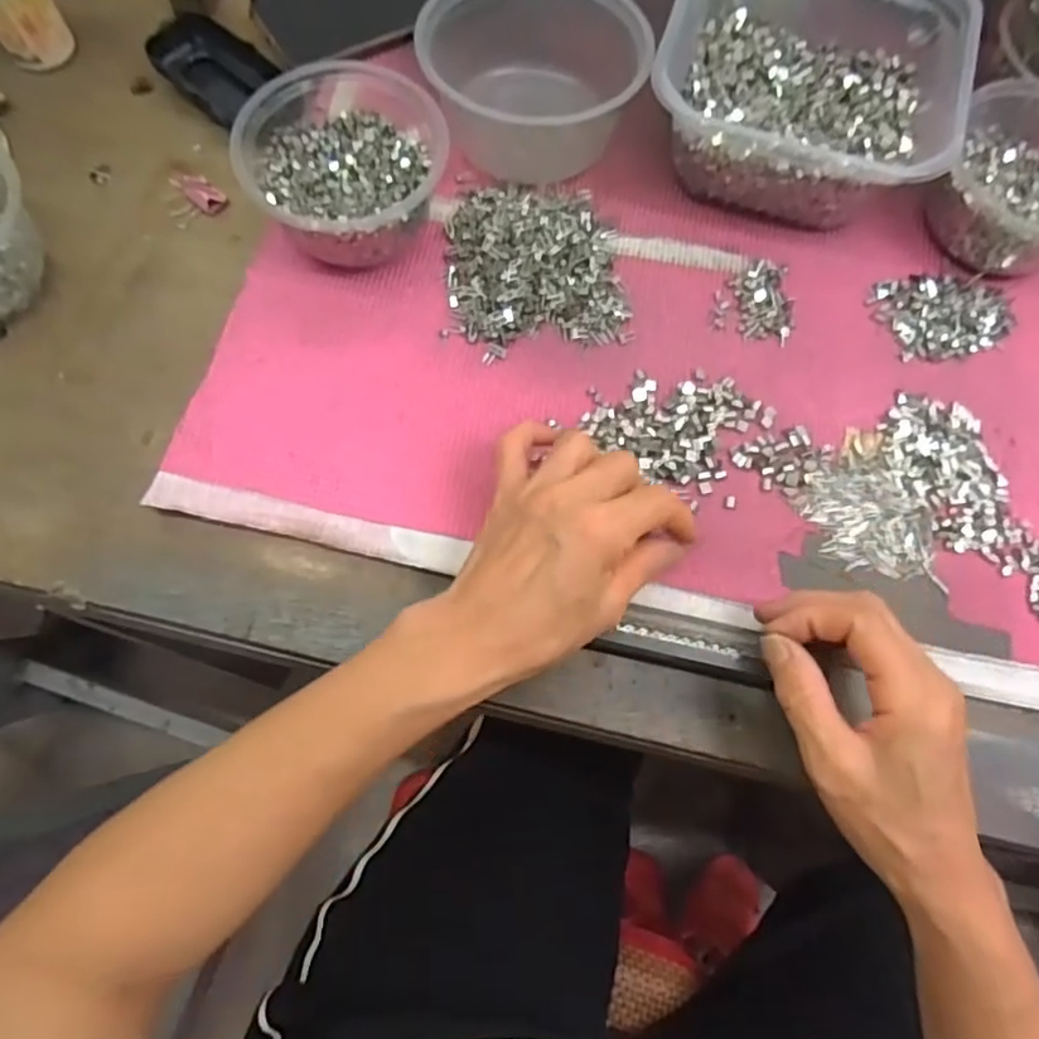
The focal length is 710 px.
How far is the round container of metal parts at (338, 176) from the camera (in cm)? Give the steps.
Edge pixels: (230, 160), (448, 160)
Actual size ≈ 12.9 cm
Size in pixels = 448 − 230 = 218 px
Depth = focal length × actual size ÷ size in pixels = 710 × 12.9 ÷ 218 = 42.0 cm
